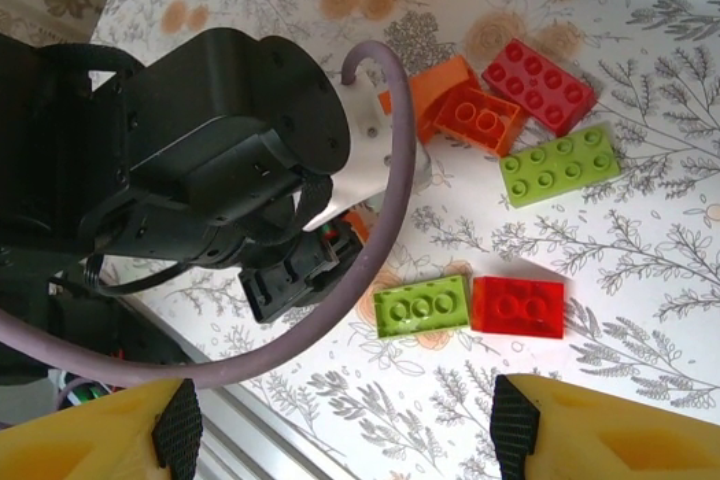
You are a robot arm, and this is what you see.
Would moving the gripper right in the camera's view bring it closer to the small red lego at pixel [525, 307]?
yes

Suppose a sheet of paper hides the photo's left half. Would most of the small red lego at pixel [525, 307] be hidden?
no

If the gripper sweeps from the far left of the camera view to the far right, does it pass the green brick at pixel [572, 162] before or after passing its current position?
after

